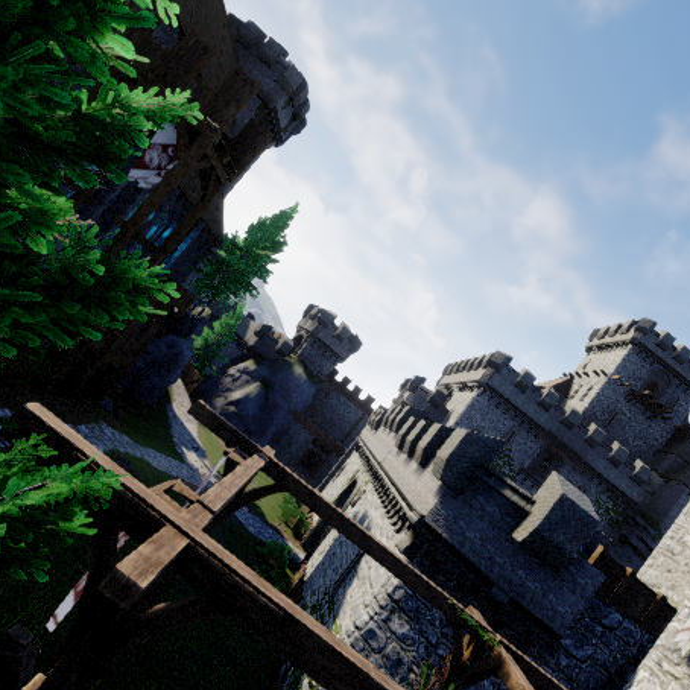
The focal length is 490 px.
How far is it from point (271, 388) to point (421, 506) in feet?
133

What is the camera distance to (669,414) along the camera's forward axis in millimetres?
54160

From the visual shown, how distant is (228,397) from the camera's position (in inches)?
2090

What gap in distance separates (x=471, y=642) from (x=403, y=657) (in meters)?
4.56

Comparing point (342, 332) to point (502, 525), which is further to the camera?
point (342, 332)

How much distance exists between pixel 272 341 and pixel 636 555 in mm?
44962

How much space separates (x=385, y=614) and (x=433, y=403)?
38.3 metres

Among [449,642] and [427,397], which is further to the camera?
[427,397]

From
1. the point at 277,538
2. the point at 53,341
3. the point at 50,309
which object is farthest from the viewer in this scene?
the point at 277,538

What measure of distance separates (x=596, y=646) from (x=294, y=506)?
2911 centimetres

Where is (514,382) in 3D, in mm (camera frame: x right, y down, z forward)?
(17012, 3883, 47989)

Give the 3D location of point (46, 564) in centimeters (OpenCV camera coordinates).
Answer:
(-136, 101, 220)

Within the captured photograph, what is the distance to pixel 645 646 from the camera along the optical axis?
13.8 metres

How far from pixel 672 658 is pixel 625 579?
4.28m

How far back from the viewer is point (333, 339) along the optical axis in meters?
60.2

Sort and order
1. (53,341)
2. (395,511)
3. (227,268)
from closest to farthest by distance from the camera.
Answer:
(53,341), (395,511), (227,268)

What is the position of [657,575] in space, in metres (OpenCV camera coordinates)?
(10.77, 7.97, 15.95)

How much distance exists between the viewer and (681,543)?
1602cm

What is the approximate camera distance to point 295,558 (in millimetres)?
30922

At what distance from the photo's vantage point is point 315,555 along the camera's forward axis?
91.6 feet

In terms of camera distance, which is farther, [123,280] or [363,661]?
[363,661]

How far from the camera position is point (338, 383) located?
6362 cm

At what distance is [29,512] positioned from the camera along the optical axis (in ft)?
7.27
